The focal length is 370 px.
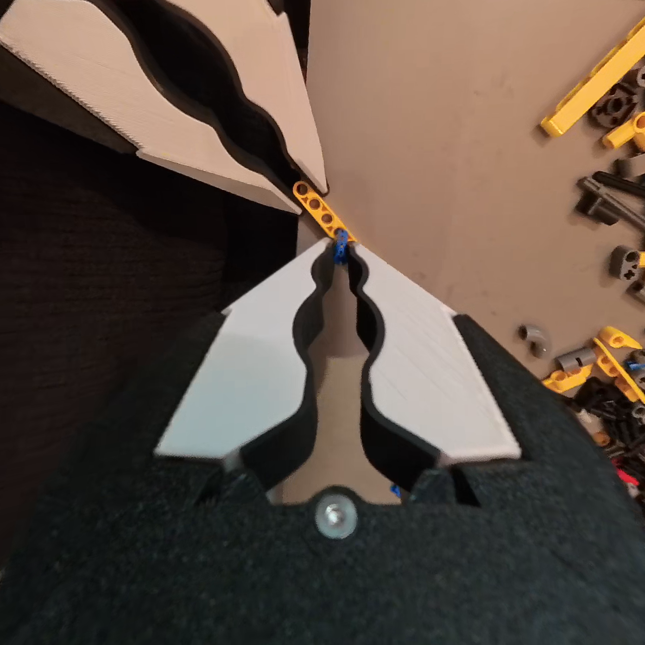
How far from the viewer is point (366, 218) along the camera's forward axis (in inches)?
6.39

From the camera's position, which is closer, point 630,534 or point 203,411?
point 630,534

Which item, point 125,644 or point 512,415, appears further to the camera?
point 512,415

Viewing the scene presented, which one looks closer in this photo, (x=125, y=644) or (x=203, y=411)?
(x=125, y=644)

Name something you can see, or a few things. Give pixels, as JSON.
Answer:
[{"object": "small blue pin", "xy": [340, 245]}]

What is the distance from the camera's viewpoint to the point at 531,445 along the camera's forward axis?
6.6 centimetres

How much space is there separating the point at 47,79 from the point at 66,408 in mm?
123

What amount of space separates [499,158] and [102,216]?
0.164 metres

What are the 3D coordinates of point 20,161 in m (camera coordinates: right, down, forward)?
(-0.103, -0.056, 0.129)

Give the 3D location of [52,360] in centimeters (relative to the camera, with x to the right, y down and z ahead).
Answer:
(-10.2, 1.3, 15.3)

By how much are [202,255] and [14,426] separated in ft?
0.315

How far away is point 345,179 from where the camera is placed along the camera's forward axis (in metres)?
0.155

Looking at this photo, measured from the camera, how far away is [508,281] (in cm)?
17.0

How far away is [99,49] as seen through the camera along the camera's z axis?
0.099 metres

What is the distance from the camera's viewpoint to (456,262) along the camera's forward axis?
0.552 ft

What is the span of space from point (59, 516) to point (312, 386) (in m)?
0.044

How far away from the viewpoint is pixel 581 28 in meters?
0.121

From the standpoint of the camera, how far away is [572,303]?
17.3 cm
